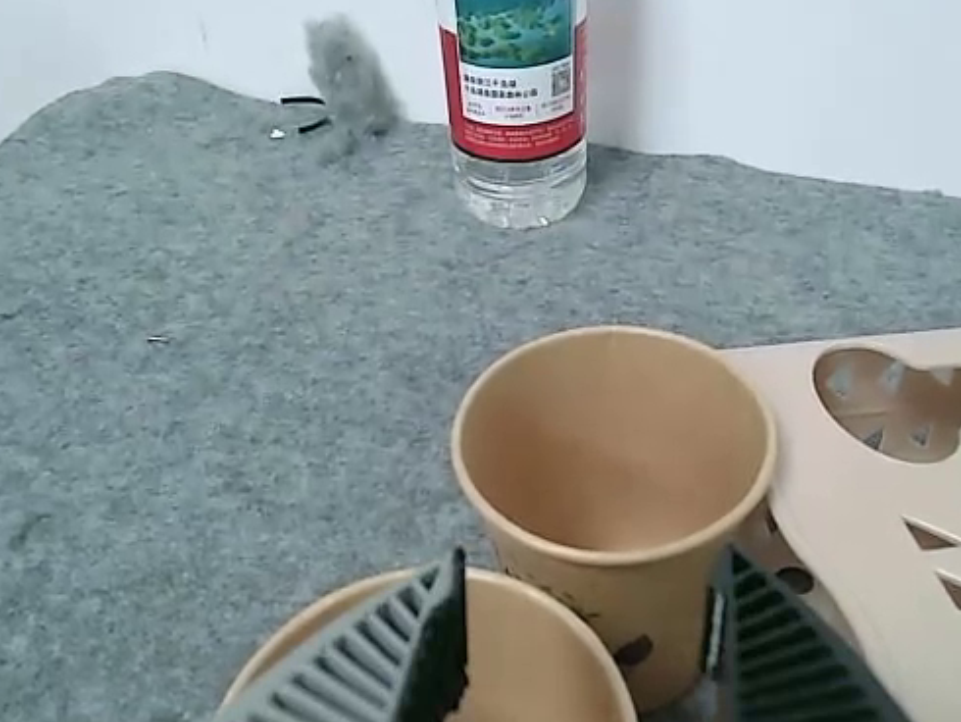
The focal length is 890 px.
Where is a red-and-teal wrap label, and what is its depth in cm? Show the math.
Pixel: (514, 40)
Endpoints: (444, 55), (583, 55)
Size in the image = 583 − 444 = 139 px
Physical size ≈ 5.4 cm
Depth = focal length × physical size ÷ size in the image = 890 × 5.4 ÷ 139 = 34.6 cm
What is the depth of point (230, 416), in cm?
30.1
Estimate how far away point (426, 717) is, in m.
0.10
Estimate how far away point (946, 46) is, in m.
0.36
